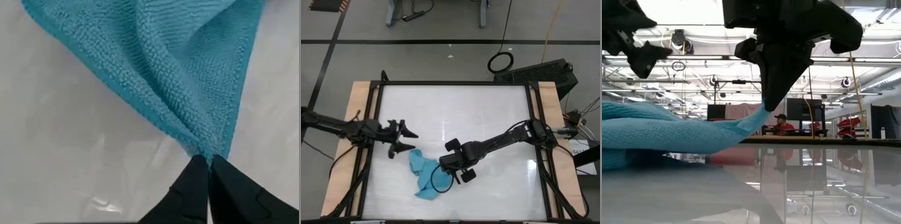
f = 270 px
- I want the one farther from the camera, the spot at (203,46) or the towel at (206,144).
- The spot at (203,46)
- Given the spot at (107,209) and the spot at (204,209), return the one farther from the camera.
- The spot at (107,209)
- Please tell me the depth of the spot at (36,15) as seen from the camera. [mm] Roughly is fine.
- 143 mm
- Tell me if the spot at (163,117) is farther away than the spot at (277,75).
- Nope
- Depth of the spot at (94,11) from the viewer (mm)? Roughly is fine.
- 138 mm
